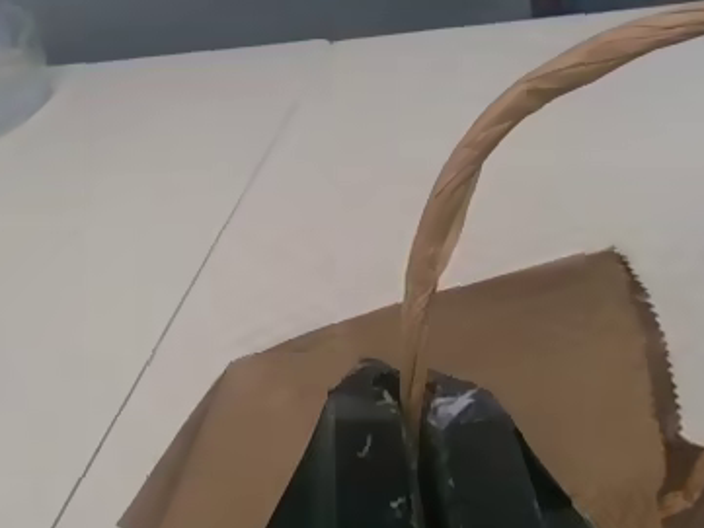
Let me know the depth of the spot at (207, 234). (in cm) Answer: 47.8 centimetres
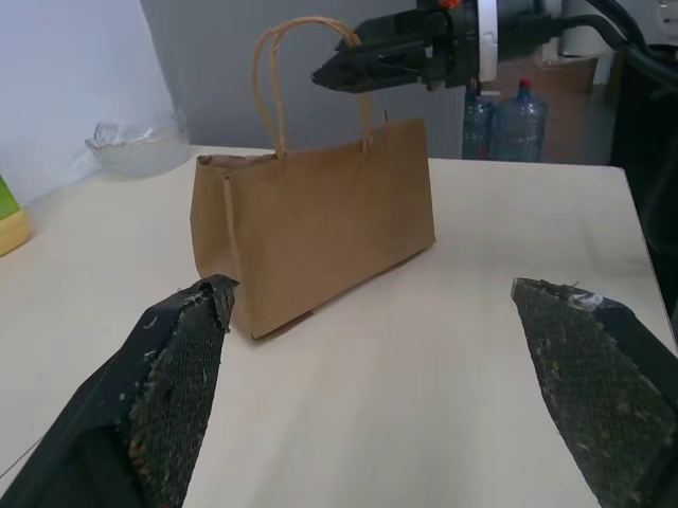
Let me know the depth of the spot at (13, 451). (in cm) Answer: 27.4 centimetres
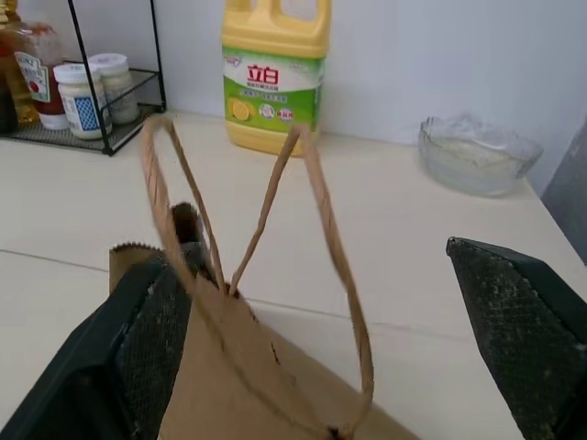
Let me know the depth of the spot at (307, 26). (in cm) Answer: 48.2 centimetres
